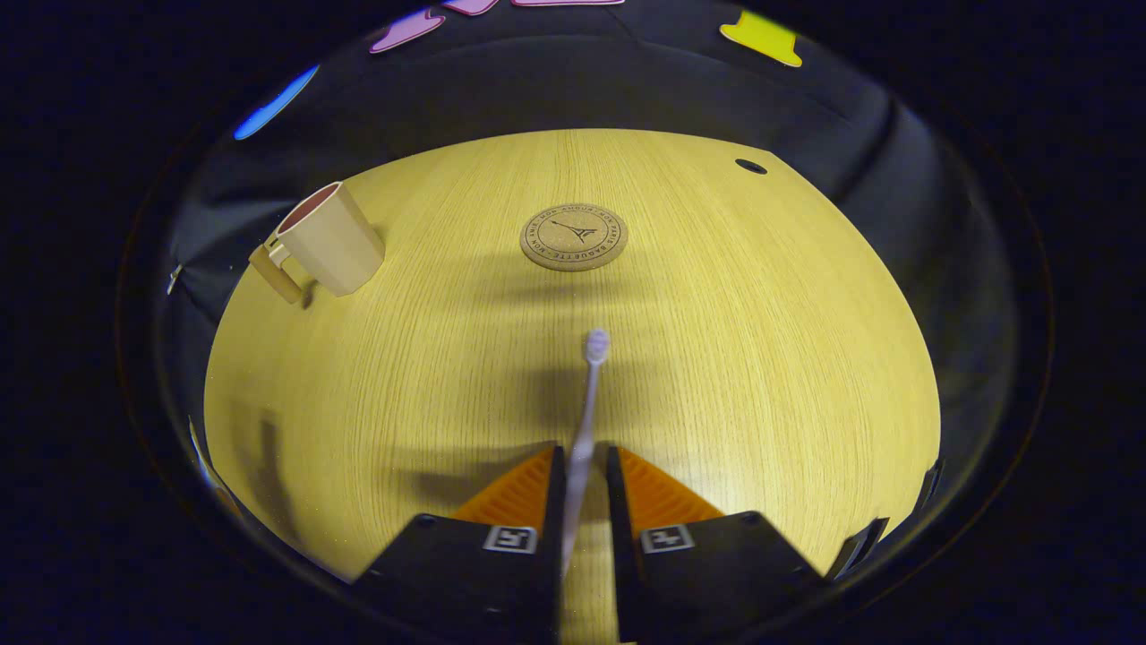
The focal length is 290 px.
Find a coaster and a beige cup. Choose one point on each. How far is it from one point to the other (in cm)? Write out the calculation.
Coaster: pixel (575, 236), depth ≈ 23.5 cm
Beige cup: pixel (344, 252), depth ≈ 17.5 cm
Gap in the image plane ≈ 19.4 cm
Depth gap = 23.5 - 17.5 = 6.0 cm
Total distance = sqrt(gap in the image plane^2 + depth gap^2) = sqrt(19.4^2 + 6.0^2) = 20.3 cm
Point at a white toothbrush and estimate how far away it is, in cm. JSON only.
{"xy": [598, 337], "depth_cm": 17.9}
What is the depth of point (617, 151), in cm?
33.3
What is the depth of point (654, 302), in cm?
20.1
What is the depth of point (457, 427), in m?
0.156
